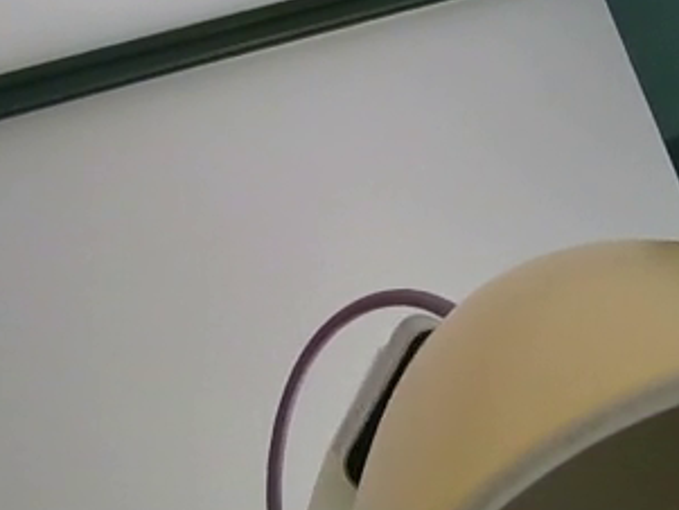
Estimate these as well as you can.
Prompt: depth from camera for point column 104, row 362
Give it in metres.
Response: 0.743m

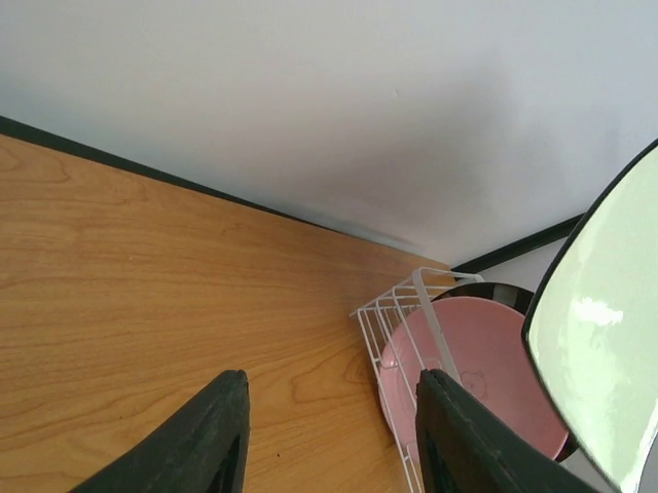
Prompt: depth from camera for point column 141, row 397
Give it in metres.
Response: 0.259m

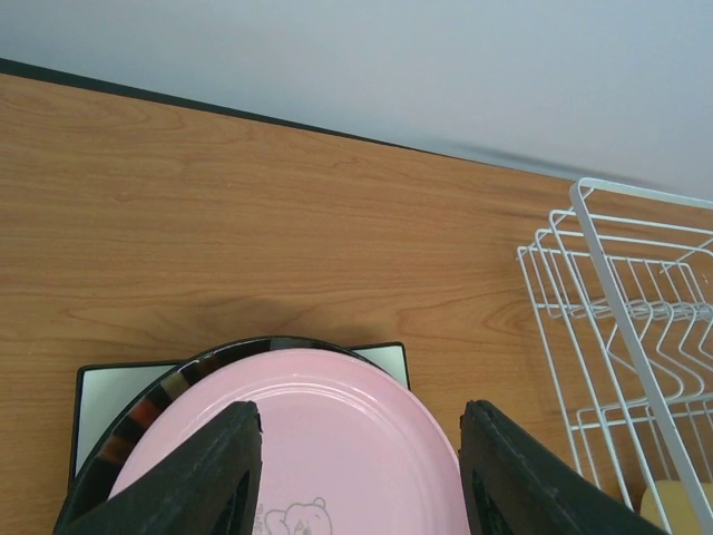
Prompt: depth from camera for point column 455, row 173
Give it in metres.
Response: 0.483m

